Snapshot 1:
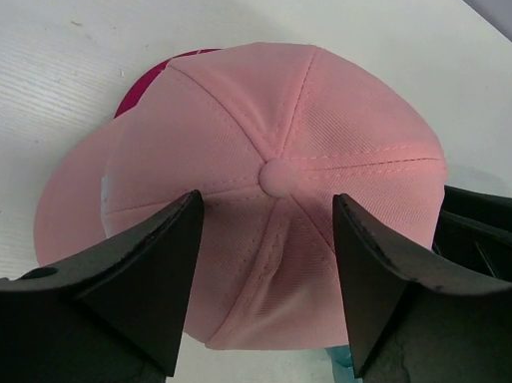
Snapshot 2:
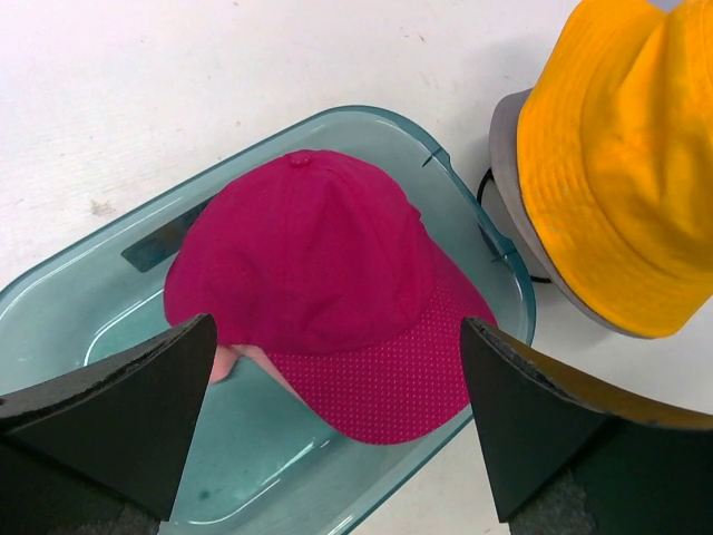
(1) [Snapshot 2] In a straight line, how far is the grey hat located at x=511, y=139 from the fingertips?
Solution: 0.246 metres
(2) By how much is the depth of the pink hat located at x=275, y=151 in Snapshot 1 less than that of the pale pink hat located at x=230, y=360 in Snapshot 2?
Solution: 0.182 metres
